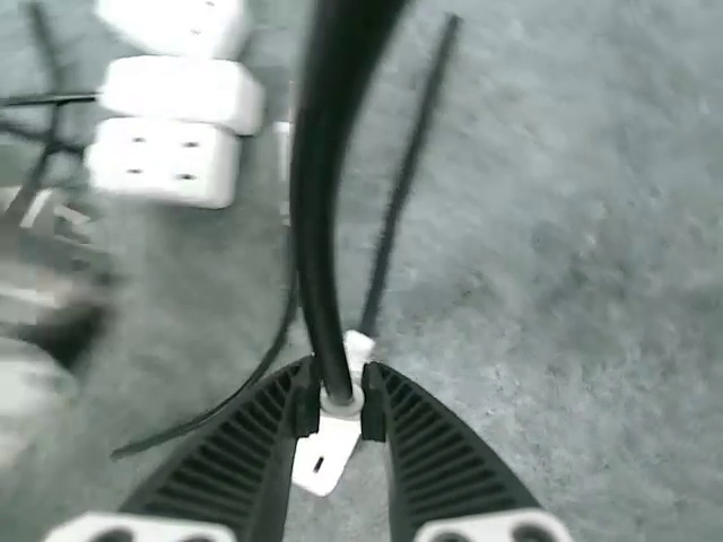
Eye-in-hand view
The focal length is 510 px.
Q1. Taking 30 centimetres as the threshold, is pixel x=617, y=271 beyond it from the camera? (yes/no)
A1. no

Q2. From the viewpoint of this shot, is pixel x=694, y=20 under 10 centimetres away? (yes/no)
A2. no

Q3. How far back from the lens is pixel x=497, y=55, in cm? Roughly is fine. Spell it out.
A3. twenty centimetres

Q4. What's the depth of pixel x=190, y=220 in this frame, in cm? Roughly is fine. Spell it out.
A4. twenty-two centimetres

Q5. distance from pixel x=497, y=55 to pixel x=678, y=175, in cm? Roughly is fine. Spell it out.
A5. eight centimetres

Q6. Would pixel x=373, y=299 be more than 31 centimetres from the camera in this shot? (yes/no)
A6. no

